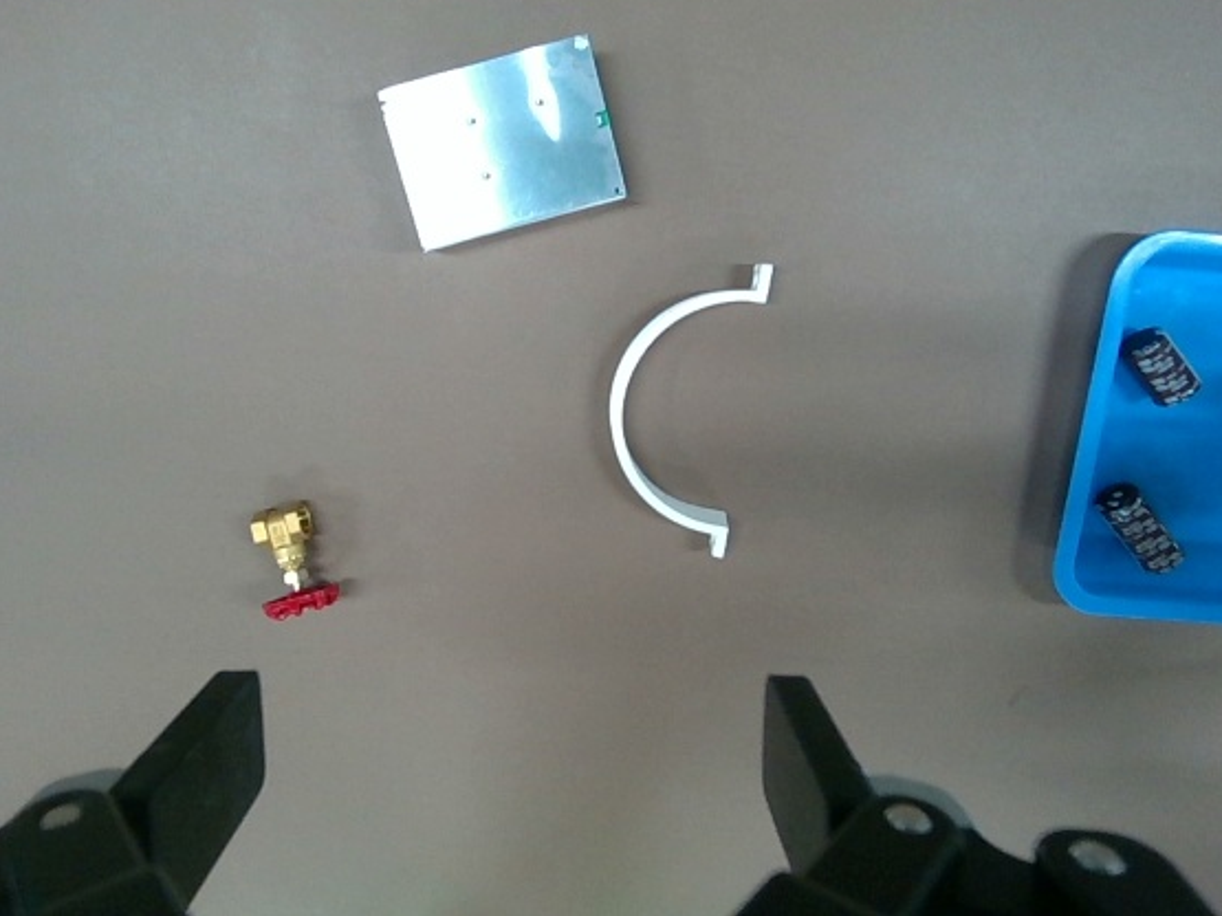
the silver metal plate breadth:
130 mm
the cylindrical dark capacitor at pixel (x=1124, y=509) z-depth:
579 mm
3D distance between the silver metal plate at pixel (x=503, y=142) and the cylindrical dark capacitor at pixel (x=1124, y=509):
483 mm
